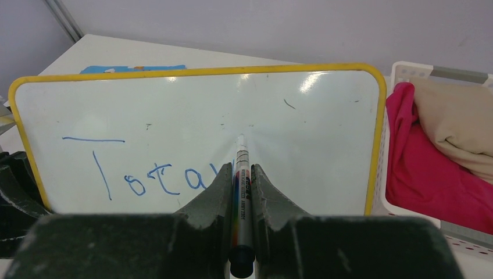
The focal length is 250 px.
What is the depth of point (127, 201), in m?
0.270
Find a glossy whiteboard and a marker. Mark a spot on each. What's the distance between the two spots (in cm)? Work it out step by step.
Glossy whiteboard: pixel (129, 136), depth ≈ 24.3 cm
Marker: pixel (242, 253), depth ≈ 8.3 cm
Difference across the image ≈ 11.9 cm
Depth difference = 24.3 - 8.3 = 16.0 cm
Straight-line distance = sqrt(difference across the image^2 + depth difference^2) = sqrt(11.9^2 + 16.0^2) = 19.9 cm
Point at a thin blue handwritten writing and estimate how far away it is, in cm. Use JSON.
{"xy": [64, 138], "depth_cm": 25.3}
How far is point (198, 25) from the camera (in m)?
0.614
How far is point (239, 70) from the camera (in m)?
0.214
